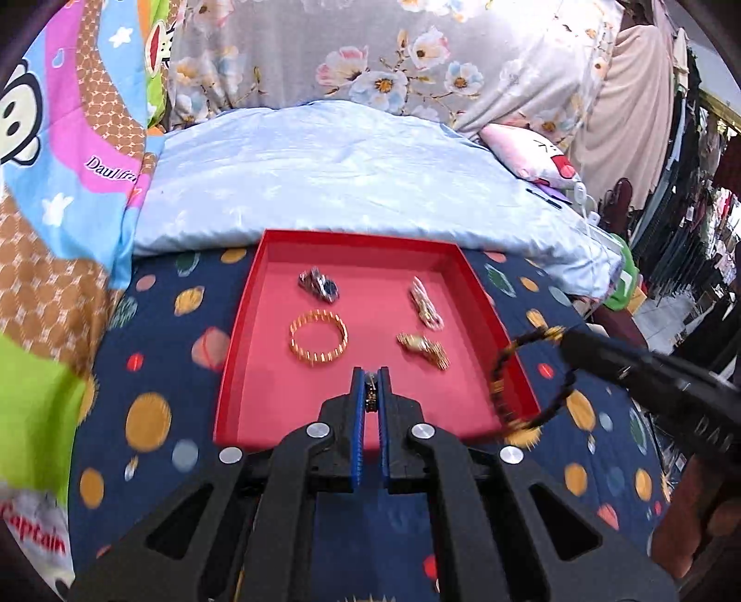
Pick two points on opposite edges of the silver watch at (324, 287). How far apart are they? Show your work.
True span ≈ 4.9 cm
Opposite edges: (302, 273), (338, 297)
Span in pixels = √((338 - 302)² + (297 - 273)²) = 43 px
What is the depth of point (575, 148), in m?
0.923
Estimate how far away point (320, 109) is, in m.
0.850
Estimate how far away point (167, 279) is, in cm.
29.1
